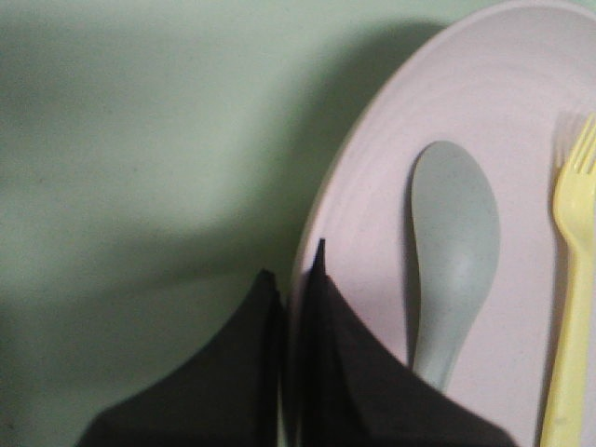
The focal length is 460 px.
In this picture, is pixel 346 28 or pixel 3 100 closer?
pixel 3 100

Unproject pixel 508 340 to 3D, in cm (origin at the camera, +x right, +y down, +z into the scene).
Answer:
(9.2, 6.0, 20.2)

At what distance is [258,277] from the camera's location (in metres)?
0.119

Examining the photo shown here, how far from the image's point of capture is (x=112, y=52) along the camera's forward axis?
5.25 inches

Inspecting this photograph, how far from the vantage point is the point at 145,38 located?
13.9 centimetres

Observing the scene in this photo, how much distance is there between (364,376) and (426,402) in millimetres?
11

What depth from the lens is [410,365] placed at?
17.3 cm

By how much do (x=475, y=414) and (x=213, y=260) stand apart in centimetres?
9.4

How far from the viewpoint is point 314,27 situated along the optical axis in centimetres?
17.5

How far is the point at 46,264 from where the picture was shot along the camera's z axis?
0.390 feet

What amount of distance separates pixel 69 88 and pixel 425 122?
0.116 meters

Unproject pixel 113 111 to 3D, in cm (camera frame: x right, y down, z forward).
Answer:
(-5.3, -2.6, 13.2)

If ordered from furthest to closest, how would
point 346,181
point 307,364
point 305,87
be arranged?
point 305,87 → point 346,181 → point 307,364

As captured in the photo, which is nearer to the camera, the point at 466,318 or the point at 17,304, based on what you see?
the point at 17,304

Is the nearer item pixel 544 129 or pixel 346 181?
pixel 346 181

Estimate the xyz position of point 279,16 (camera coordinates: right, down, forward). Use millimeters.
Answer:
(-7, -68, 167)

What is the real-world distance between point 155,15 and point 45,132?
0.050 m

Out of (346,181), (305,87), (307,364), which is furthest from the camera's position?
(305,87)

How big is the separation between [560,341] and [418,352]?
0.298 feet

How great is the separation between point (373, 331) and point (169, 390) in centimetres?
10.6

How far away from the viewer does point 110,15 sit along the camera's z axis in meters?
0.134

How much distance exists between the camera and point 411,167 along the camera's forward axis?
167 millimetres

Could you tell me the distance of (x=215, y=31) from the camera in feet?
0.500
